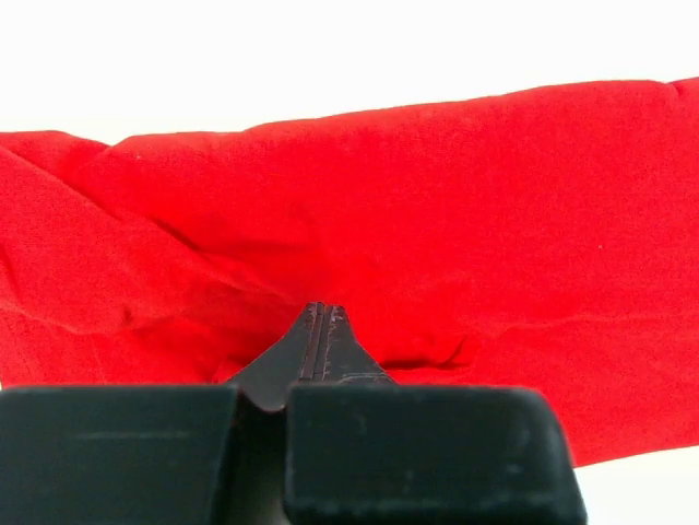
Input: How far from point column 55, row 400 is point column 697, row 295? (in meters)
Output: About 0.276 m
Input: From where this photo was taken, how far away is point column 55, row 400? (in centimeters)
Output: About 3.4 cm
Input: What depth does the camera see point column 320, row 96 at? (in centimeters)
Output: About 18.4 cm
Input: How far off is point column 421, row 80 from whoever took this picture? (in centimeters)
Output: About 18.7 cm
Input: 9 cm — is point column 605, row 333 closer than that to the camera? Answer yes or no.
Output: No
